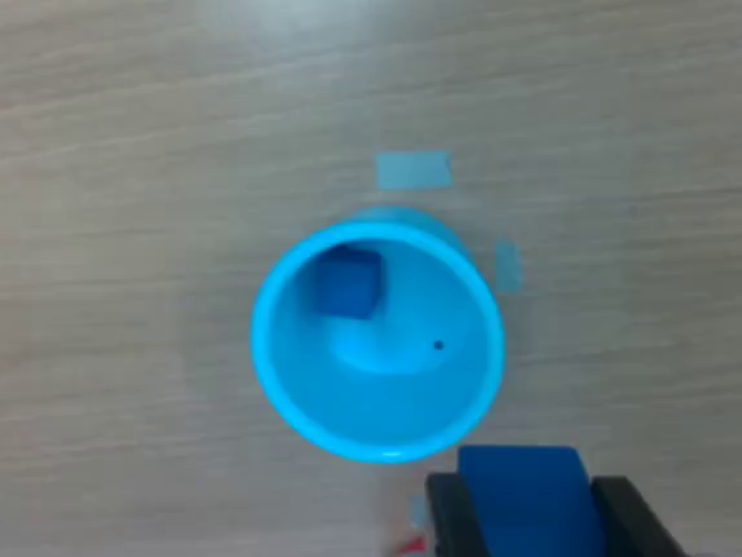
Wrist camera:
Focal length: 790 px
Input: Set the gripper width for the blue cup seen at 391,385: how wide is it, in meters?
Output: Maybe 0.100 m.
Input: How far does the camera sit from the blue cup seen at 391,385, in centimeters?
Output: Depth: 36.8 cm.
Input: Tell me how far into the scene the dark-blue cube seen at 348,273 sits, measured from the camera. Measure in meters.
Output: It's about 0.347 m away.
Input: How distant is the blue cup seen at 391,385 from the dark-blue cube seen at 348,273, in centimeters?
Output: The distance is about 6.0 cm.
